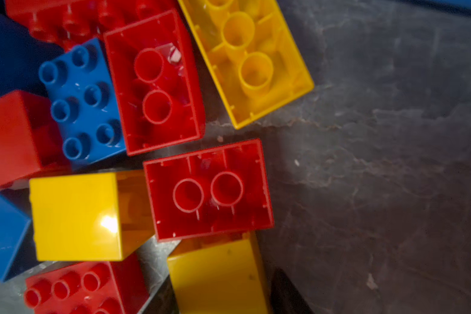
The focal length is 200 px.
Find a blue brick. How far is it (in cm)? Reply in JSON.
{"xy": [74, 76], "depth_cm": 9.0}
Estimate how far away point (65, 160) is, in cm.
9.3
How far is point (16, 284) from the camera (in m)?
0.12
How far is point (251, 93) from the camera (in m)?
0.08
